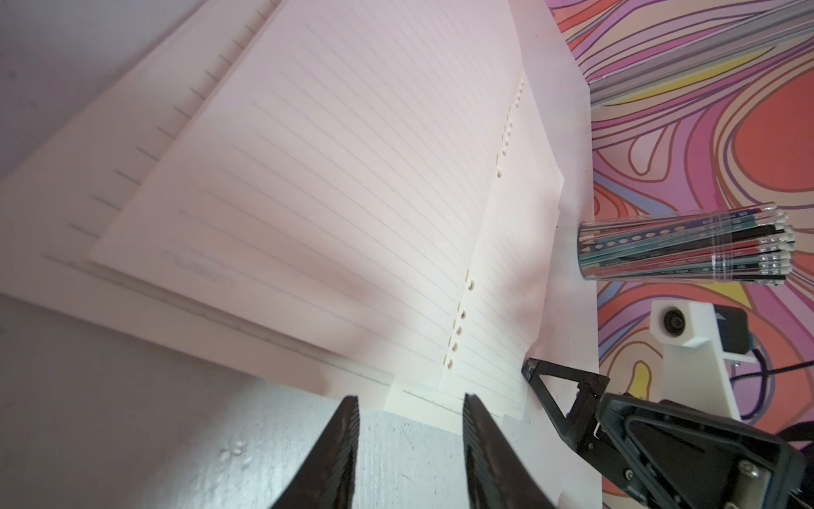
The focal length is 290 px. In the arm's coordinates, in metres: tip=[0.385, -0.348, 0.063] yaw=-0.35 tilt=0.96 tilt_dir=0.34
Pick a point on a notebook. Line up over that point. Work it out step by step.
Notebook: pixel (343, 207)
Spot straight below the gripper: (334, 380)
Error right in the image ≈ -0.004 m
Error up in the image ≈ 0.070 m
Image right, in the arm's axes = (cos(yaw), sin(yaw)) = (cos(-0.35), sin(-0.35)) = (0.939, -0.343)
Image up, in the arm's axes = (-sin(yaw), cos(yaw)) = (0.343, 0.939)
Move = error right * image right + error up * image up = -0.004 * (0.939, -0.343) + 0.070 * (0.343, 0.939) = (0.020, 0.067) m
Goal = tip + move = (0.385, -0.348) + (0.020, 0.067) = (0.405, -0.281) m
Distance to move = sqrt(0.020^2 + 0.067^2) = 0.070 m
Lined up already (within 0.02 m)? 0.070 >= 0.02, so no
